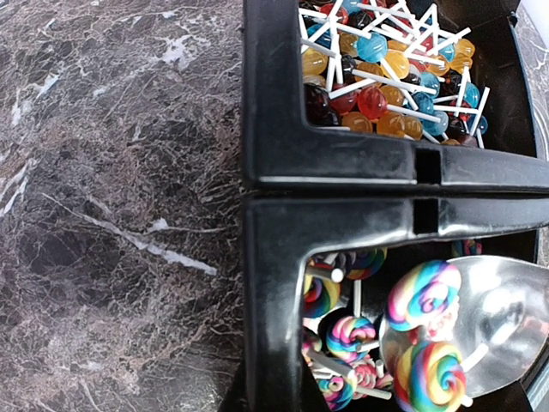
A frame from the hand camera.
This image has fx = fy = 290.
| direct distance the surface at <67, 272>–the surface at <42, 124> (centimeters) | 9 |
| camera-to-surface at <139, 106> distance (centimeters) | 16 |
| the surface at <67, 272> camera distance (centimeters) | 14 |
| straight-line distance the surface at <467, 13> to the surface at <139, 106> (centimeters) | 22 |
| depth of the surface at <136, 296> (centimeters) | 15 |
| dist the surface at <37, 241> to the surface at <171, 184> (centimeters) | 9 |
